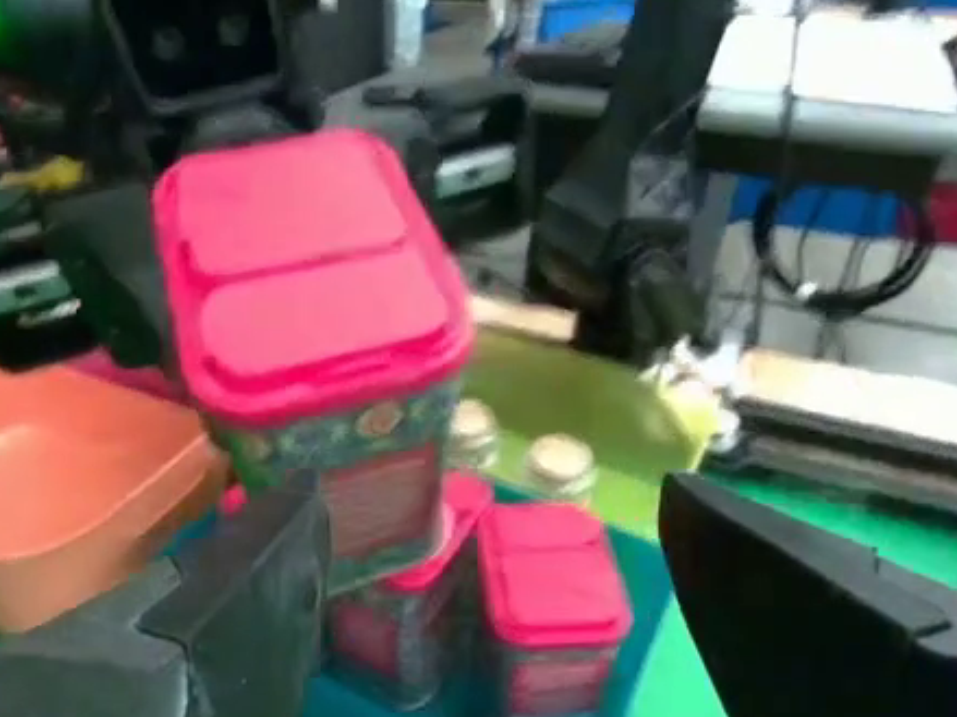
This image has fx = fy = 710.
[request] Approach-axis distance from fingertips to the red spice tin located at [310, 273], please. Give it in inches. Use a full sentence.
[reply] The gripper's remaining advance to be level with the red spice tin located at [310, 273] is 0.9 inches.
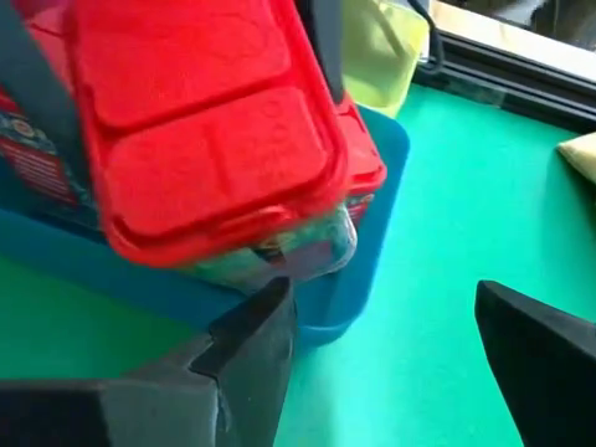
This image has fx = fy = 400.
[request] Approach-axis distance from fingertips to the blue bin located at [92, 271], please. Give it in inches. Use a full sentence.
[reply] The gripper's remaining advance to be level with the blue bin located at [92, 271] is 2.1 inches.
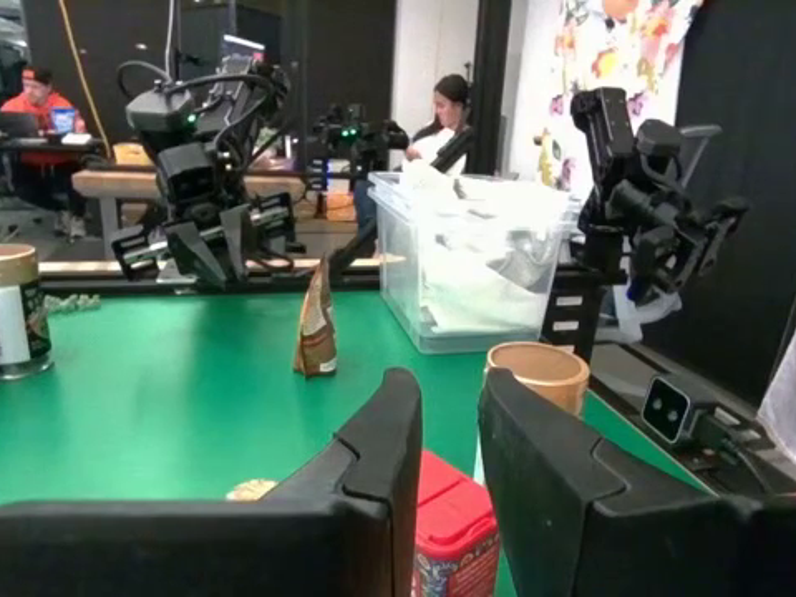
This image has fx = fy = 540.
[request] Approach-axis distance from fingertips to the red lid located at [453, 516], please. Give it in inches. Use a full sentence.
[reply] The gripper's remaining advance to be level with the red lid located at [453, 516] is 3.6 inches.
